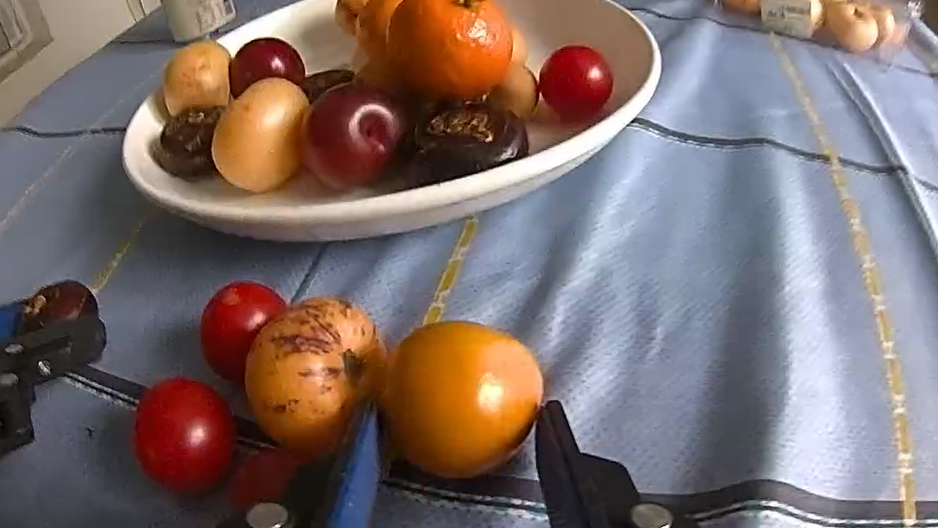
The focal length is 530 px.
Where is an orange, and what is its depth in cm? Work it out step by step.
Position in the image: (462, 386)
Edges: (427, 472), (486, 327)
Apparent span = √((486 − 427)² + (472 − 327)²) = 157 px
True span ≈ 3.5 cm
Depth = focal length × true span ÷ apparent span = 530 × 3.5 ÷ 157 = 11.8 cm
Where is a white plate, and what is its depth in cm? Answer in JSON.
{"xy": [553, 12], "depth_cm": 27.3}
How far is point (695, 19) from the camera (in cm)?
30.6
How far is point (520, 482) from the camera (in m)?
0.13
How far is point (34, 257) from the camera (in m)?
0.22
